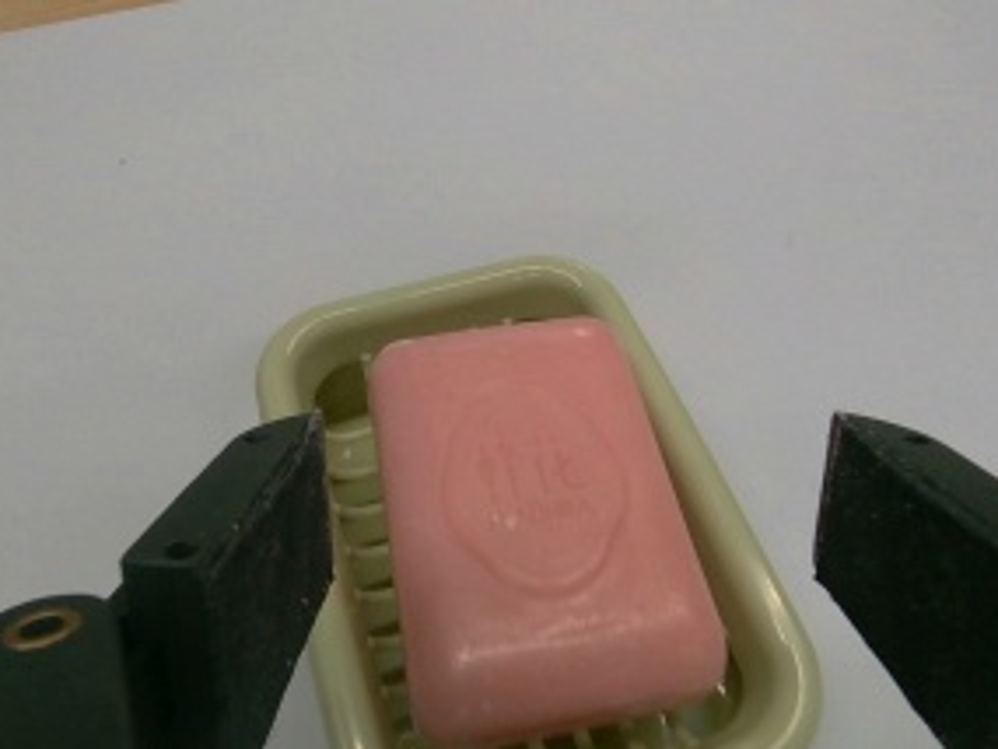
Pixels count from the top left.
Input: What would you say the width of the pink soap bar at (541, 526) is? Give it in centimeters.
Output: 5.0 centimeters
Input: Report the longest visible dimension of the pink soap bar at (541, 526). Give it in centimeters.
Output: 7.4 centimeters
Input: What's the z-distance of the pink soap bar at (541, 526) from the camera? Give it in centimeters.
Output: 13.1 centimeters
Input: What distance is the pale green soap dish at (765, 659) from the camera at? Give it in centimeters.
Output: 13.6 centimeters
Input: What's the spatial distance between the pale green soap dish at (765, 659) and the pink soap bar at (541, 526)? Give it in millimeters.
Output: 48 millimeters
